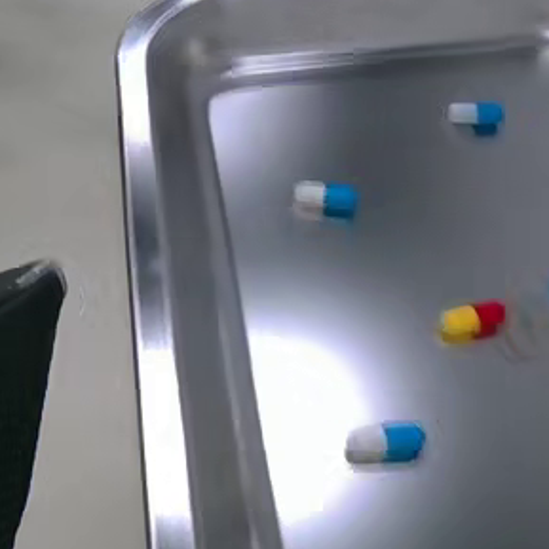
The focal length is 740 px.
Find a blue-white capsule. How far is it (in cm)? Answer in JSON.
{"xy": [331, 200], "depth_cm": 25.8}
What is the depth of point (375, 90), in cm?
29.8
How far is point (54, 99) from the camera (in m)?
0.29
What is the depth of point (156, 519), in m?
0.17
